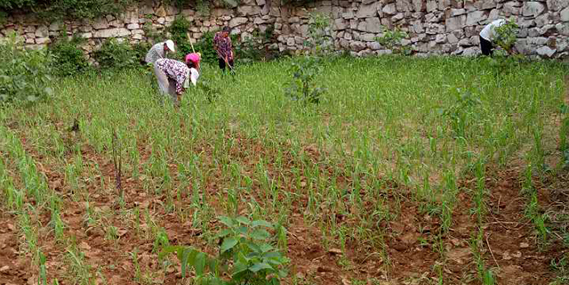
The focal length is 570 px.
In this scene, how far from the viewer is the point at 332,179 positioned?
15.9 ft

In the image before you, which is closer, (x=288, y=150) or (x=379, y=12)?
(x=288, y=150)

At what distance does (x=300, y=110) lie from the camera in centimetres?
717

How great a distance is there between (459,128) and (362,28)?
30.3 feet

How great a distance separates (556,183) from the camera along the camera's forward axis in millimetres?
4453

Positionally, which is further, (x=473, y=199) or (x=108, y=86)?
(x=108, y=86)

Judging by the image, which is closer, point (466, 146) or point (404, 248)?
point (404, 248)

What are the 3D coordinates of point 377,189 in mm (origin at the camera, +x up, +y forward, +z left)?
(-367, 4488, -731)

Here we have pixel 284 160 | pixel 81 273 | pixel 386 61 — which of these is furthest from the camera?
pixel 386 61

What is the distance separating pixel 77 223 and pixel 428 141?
11.3 feet

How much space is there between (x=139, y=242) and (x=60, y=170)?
179 centimetres

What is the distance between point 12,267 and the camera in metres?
3.73

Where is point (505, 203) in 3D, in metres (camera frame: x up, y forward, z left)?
(-0.46, 4.32, -1.67)

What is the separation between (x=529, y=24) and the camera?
1130 centimetres

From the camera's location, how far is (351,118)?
6.58 m

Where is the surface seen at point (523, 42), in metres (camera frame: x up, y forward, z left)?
(2.01, 11.45, -4.79)

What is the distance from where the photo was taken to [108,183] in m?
5.09

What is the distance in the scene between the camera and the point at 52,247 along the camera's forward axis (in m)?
3.96

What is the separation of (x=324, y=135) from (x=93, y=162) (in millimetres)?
2321

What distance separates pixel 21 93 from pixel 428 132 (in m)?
5.84

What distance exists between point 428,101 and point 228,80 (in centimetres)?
432

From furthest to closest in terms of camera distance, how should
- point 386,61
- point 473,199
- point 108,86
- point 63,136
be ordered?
point 386,61 > point 108,86 > point 63,136 > point 473,199

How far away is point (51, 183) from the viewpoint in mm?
5078
